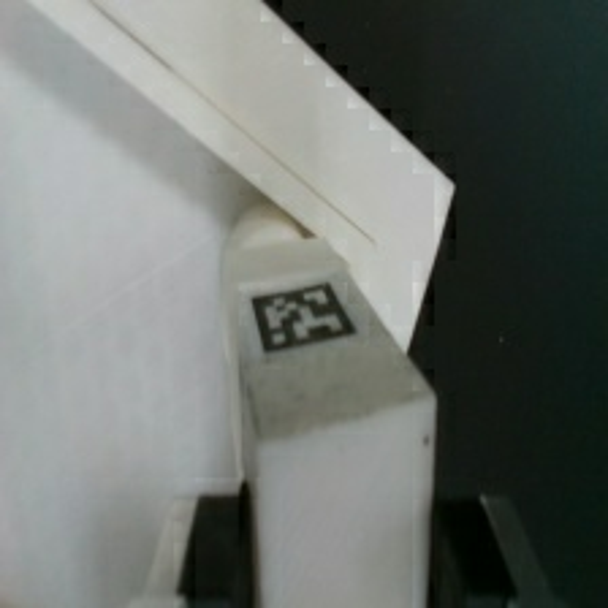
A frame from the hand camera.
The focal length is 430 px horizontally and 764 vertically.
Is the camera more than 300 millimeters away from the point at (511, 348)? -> no
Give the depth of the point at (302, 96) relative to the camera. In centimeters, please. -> 12.9 centimeters
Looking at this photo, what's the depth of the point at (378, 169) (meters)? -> 0.137 meters
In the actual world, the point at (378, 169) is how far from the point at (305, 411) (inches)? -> 3.0 inches
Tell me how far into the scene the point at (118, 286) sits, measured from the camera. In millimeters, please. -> 153 millimeters
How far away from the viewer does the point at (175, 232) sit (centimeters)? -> 15.3 centimeters
